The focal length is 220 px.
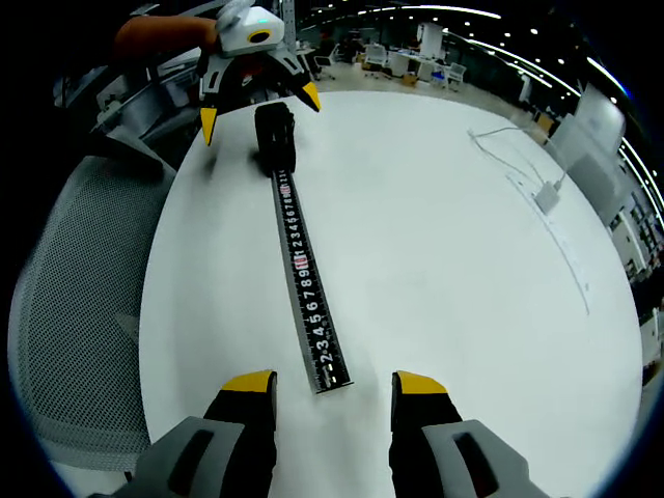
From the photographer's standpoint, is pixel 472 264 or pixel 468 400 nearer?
pixel 468 400

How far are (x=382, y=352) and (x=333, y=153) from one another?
0.243 m

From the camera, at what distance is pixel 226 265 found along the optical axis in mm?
185

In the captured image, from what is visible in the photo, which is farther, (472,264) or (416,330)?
(472,264)

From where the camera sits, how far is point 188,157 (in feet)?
0.973

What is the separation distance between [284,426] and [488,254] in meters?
0.241

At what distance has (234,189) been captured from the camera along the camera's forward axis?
0.773ft

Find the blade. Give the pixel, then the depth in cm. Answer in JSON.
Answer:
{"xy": [304, 280], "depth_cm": 16.9}

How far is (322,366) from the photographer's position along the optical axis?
0.133 meters

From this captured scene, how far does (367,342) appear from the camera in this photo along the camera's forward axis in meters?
0.153

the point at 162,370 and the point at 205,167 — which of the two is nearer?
the point at 162,370

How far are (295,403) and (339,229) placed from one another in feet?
0.497

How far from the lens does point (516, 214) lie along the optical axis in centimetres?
21.9

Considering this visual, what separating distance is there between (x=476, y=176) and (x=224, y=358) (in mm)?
366

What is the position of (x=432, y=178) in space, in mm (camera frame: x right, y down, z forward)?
(120, -105, 241)

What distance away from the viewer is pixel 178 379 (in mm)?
131

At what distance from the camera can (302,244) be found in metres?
0.187

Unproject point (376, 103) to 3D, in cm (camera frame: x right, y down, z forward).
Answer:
(8.5, -33.6, 36.7)
